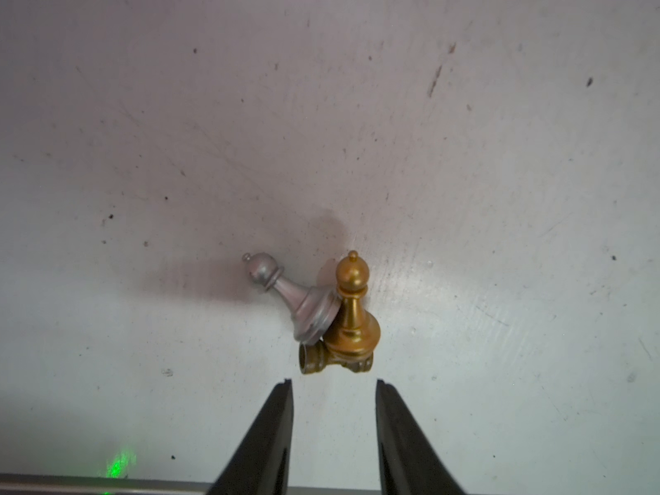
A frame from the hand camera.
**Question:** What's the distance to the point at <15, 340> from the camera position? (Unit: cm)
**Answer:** Roughly 12.1 centimeters.

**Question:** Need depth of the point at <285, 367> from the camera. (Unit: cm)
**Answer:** I'd say 13.8 centimeters.

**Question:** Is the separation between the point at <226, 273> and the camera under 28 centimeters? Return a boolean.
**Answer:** true

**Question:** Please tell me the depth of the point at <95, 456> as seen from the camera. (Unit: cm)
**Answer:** Around 14.7 centimeters.

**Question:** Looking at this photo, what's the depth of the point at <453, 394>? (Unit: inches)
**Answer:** Estimated at 6.0 inches.

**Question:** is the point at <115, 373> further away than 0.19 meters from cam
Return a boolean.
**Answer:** false

